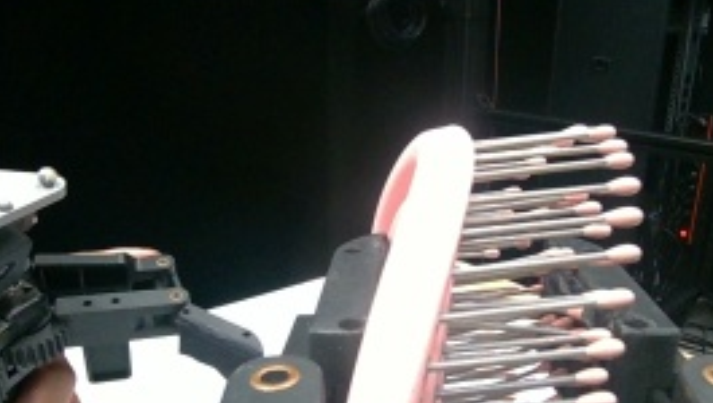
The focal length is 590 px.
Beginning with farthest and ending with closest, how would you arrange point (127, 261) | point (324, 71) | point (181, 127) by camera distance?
point (324, 71)
point (181, 127)
point (127, 261)

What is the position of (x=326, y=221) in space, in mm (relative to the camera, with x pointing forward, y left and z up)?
(1440, 67, -51)

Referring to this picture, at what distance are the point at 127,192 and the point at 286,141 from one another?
34.7cm

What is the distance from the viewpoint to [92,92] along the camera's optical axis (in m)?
1.09

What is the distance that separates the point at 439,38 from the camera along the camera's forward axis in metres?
1.51

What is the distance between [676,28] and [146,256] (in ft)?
5.73

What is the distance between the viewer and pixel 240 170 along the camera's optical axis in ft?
4.21

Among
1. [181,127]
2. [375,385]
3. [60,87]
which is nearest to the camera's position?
[375,385]

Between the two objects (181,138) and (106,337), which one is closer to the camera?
(106,337)

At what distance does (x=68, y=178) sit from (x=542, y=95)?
1102mm

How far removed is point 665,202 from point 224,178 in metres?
1.34

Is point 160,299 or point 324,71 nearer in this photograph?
point 160,299

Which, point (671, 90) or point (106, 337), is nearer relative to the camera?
point (106, 337)

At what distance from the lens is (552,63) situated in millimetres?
1586

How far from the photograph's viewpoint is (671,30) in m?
1.49

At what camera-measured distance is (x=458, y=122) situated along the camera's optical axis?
1.48 metres

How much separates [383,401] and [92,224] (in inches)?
46.31

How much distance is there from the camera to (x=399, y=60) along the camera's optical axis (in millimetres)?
1461

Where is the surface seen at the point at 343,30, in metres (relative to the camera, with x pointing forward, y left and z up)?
(1.352, 0.025, 0.381)

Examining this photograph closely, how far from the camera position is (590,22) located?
148.3cm

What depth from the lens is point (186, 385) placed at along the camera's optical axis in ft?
1.45

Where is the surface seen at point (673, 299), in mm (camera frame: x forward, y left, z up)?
(1854, -1073, -329)

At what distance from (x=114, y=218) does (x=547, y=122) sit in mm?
929
